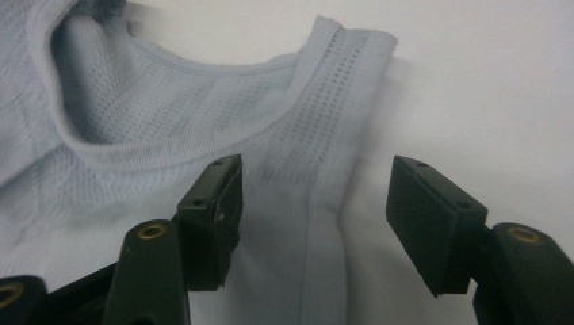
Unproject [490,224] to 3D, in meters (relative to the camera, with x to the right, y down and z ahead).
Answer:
(0.091, 0.028, 0.130)

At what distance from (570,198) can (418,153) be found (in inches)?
2.60

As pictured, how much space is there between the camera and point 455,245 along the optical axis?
0.226ft

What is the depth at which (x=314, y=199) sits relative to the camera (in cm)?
12.0

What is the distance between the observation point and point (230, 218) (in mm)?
84

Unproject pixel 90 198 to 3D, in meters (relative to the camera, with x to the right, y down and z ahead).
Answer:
(-0.105, 0.019, 0.157)

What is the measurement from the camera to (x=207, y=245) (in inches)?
2.82

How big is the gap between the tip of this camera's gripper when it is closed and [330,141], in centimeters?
2.7

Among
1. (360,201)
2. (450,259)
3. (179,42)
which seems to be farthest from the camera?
(179,42)

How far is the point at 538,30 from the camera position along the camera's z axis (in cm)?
17.1

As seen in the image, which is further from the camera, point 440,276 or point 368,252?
point 368,252

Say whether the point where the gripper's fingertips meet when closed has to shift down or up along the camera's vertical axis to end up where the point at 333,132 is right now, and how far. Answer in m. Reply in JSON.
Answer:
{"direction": "up", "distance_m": 0.020}

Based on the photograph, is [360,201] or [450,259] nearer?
[450,259]

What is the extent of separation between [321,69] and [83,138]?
136mm

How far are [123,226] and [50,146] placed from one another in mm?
68

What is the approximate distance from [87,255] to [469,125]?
0.20 meters

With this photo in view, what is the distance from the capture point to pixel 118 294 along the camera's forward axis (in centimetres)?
5.0

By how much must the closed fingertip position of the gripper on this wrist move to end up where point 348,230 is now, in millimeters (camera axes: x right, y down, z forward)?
(16, 21, 4)

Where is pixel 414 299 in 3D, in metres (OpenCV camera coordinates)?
(0.054, 0.058, 0.122)

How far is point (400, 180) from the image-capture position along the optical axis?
92 millimetres

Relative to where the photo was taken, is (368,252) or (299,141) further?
(299,141)

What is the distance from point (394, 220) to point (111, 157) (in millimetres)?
142

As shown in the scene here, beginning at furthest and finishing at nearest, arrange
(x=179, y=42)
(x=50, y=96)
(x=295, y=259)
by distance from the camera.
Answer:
(x=179, y=42) > (x=50, y=96) > (x=295, y=259)

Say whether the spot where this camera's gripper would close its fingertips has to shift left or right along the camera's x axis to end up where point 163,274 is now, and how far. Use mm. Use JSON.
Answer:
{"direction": "left", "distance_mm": 32}

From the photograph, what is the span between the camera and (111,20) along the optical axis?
0.20 meters

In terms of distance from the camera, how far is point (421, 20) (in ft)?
0.61

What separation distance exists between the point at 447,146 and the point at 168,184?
0.14 metres
